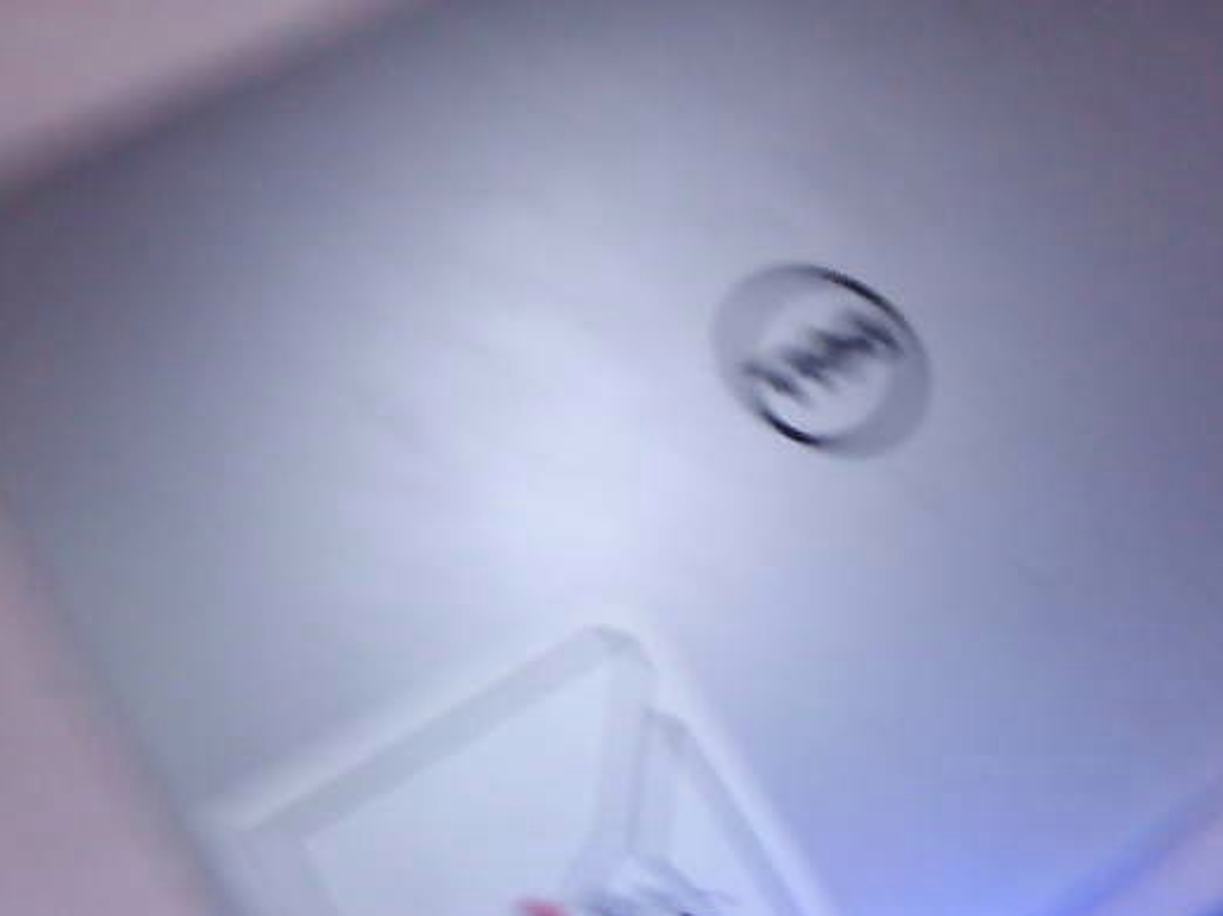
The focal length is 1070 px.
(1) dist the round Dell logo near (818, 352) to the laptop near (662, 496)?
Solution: Roughly 4.6 centimeters.
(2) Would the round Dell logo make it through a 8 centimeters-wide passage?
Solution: Yep.
